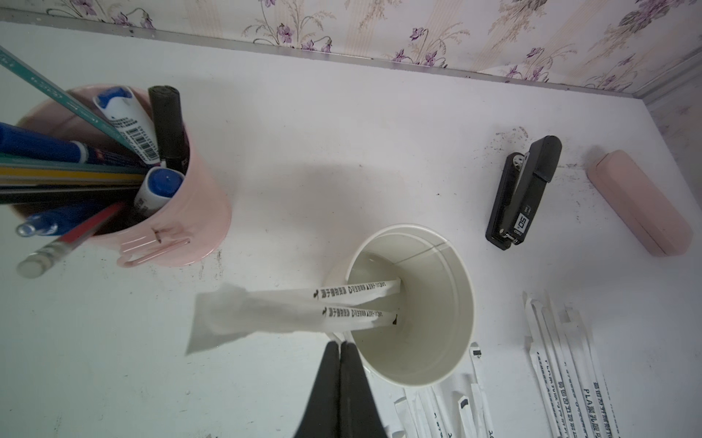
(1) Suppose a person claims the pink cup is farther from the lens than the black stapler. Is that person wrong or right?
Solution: Wrong.
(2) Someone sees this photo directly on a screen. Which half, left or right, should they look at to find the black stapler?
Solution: Right.
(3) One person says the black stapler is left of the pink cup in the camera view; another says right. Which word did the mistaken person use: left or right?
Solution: Left.
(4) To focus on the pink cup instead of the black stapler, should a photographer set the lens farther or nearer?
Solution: Nearer.
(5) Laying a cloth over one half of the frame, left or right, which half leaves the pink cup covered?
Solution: Left.
